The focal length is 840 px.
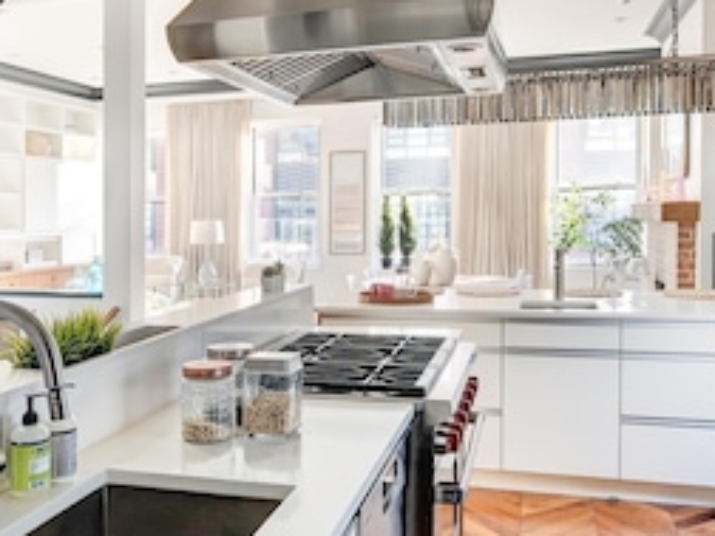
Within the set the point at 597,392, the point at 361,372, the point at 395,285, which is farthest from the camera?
the point at 395,285

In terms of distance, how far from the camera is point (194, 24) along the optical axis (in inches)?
82.5

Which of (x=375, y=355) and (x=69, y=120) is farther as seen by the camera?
(x=69, y=120)

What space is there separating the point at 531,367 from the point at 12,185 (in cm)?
520

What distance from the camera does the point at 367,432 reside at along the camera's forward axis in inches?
75.9

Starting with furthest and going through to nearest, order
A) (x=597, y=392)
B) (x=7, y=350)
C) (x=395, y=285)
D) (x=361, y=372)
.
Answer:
(x=395, y=285) > (x=597, y=392) > (x=361, y=372) > (x=7, y=350)

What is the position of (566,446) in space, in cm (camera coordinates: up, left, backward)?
(-83, -96, -404)

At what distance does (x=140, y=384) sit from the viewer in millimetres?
2009

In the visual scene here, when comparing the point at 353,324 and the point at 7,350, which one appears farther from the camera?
the point at 353,324

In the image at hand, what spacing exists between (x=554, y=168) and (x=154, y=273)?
4.26 m

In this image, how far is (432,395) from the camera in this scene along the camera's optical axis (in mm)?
2319

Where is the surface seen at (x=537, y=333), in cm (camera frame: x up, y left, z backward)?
(-31, -83, -404)

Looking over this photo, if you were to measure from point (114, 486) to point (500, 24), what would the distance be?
5.13 metres

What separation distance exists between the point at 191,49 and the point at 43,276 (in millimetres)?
5786

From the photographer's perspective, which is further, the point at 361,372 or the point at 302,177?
the point at 302,177

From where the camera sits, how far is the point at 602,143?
8.47 m

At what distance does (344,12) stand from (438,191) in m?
6.81

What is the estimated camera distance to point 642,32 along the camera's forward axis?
6.54 m

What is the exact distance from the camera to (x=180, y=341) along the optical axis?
7.36 feet

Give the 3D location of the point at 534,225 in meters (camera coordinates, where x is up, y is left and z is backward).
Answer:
(0.42, -1.72, -8.51)

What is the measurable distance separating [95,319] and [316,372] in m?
0.78

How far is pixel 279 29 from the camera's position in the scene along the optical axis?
80.0 inches

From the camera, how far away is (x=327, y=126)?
8366 millimetres
